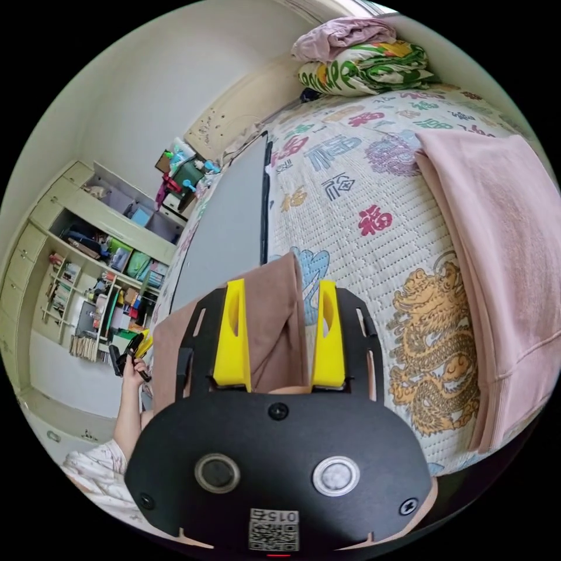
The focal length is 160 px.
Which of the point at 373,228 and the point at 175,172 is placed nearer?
the point at 373,228

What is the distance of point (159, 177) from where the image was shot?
177.1 centimetres

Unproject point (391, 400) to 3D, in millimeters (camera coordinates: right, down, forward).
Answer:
(108, 112, 115)

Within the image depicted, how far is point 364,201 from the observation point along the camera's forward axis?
8.61 inches

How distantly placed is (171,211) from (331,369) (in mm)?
2577

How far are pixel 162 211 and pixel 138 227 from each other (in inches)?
26.16

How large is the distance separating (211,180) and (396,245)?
5.656 feet

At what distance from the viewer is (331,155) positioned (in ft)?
1.05

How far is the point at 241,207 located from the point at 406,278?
1.534 feet

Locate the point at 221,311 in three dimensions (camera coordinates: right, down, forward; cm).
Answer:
(-3.4, 1.5, 8.8)

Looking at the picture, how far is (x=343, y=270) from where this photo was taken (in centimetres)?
20.6

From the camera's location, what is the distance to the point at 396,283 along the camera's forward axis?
156mm

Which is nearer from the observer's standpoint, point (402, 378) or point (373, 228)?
point (402, 378)

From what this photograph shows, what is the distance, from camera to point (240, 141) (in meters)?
1.27

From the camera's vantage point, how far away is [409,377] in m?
0.11

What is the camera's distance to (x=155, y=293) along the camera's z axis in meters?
2.04

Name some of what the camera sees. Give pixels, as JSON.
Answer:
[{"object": "folded pink garment", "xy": [502, 246]}]

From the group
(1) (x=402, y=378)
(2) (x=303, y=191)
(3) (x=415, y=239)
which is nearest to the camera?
(1) (x=402, y=378)
